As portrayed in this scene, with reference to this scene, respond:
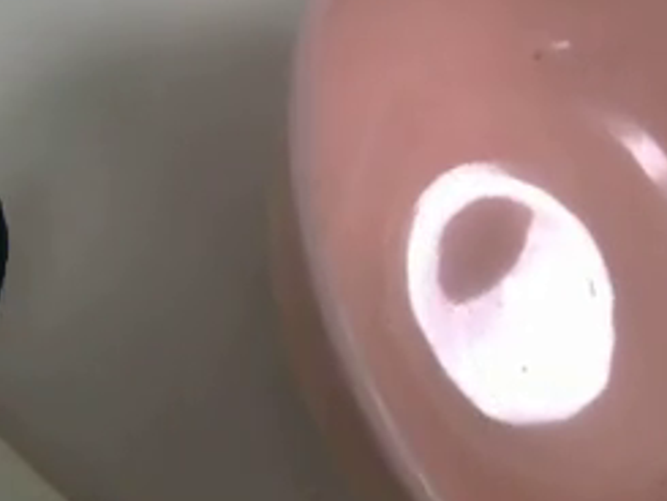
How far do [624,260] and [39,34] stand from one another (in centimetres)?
13.8

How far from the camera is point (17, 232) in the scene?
0.176 meters

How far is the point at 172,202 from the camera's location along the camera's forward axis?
18.9 centimetres

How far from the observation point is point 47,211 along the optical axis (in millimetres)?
179

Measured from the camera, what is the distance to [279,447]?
18.0 cm

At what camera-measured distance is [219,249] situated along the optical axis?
0.619 ft

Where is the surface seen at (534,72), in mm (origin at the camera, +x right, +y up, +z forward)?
(43, 38, 195)

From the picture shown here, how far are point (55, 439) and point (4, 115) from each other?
6.8 centimetres

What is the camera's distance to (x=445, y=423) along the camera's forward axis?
180 mm

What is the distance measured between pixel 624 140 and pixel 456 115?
0.127 ft

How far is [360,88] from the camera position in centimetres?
17.3

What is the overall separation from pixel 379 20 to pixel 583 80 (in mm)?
53

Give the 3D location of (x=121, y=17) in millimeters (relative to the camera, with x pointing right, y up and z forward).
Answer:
(-47, 52, 198)

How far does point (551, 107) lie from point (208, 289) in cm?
8.4

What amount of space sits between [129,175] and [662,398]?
0.124m

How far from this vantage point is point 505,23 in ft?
0.617

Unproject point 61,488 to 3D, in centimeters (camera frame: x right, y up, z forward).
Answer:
(-5.1, -4.5, 16.4)

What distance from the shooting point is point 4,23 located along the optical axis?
0.189 meters
